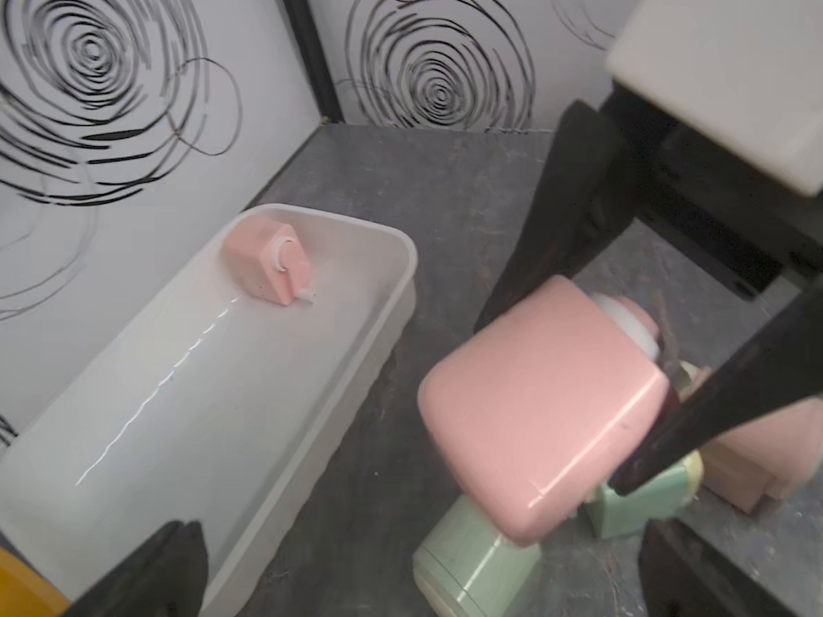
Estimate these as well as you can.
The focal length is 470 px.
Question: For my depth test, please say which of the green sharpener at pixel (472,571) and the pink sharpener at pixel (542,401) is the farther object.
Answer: The green sharpener, it's more distant.

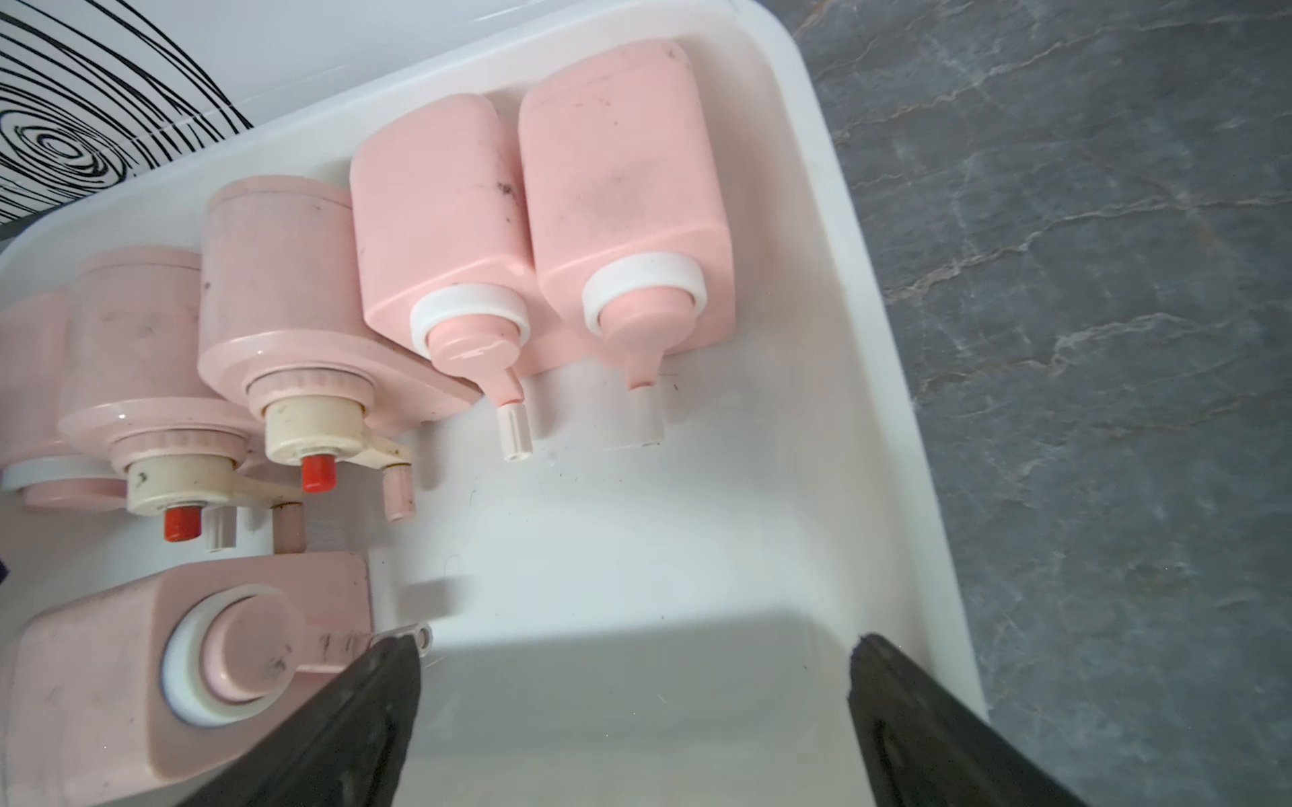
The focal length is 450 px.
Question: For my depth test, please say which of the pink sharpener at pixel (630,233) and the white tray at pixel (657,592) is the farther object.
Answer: The white tray, it's more distant.

